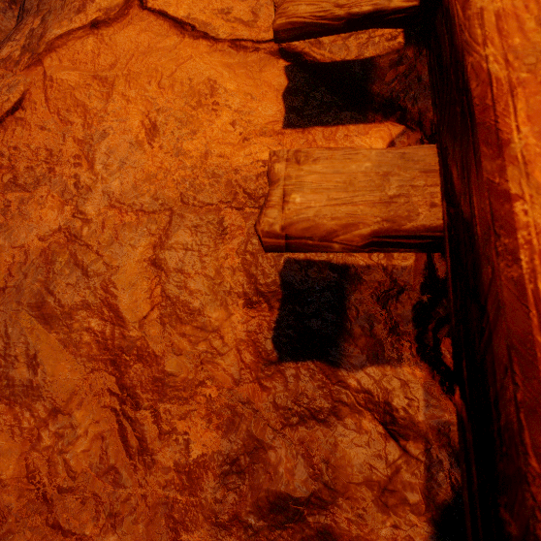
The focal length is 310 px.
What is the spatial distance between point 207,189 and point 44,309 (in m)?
0.75

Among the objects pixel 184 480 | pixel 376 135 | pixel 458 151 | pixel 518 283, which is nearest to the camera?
pixel 518 283

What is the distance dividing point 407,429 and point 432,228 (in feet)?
2.08

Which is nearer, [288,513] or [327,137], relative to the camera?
[288,513]

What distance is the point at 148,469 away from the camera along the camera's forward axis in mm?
1009

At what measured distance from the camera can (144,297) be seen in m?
1.10

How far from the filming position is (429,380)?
0.94m

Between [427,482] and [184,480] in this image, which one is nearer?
[427,482]

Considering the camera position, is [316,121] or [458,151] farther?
[316,121]

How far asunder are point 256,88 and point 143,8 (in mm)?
688

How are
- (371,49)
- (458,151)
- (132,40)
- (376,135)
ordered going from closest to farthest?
(458,151) < (376,135) < (371,49) < (132,40)

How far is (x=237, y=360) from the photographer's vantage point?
105 cm

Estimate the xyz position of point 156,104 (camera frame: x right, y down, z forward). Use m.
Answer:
(-0.48, -0.70, 1.28)

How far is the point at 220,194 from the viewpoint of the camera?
1142 mm

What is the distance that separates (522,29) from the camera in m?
0.52

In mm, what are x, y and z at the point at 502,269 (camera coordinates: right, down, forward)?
(322, -2, 441)

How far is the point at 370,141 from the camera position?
114 cm

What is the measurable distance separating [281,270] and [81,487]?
98 cm

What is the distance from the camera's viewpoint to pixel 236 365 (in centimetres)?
105

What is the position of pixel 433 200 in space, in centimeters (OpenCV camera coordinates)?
(33, -14, 65)

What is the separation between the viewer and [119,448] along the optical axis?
1.03 metres

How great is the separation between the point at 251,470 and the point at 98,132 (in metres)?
1.43

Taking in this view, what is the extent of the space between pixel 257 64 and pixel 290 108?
0.90ft
